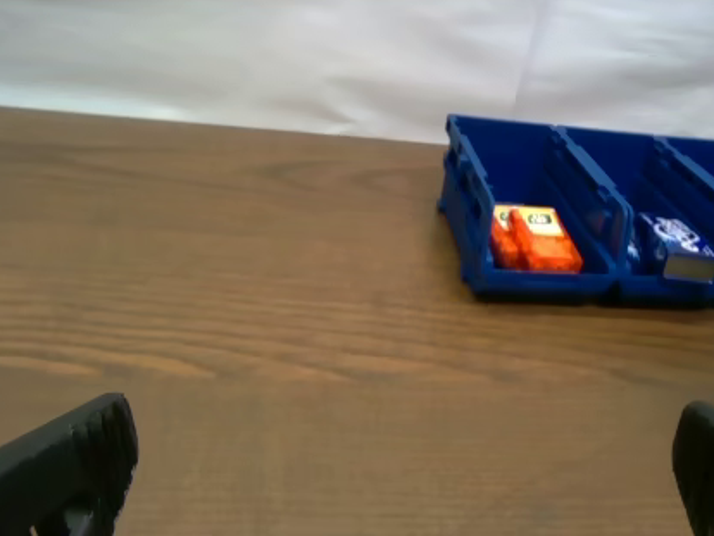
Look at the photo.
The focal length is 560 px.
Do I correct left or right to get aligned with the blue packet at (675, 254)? right
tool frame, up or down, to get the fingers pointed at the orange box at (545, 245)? down
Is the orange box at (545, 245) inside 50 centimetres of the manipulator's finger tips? yes
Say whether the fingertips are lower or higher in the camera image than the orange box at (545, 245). lower
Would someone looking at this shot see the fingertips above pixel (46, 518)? yes
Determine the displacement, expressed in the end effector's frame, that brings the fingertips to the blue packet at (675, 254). right 17.3 centimetres / down 11.0 centimetres / forward 26.9 centimetres
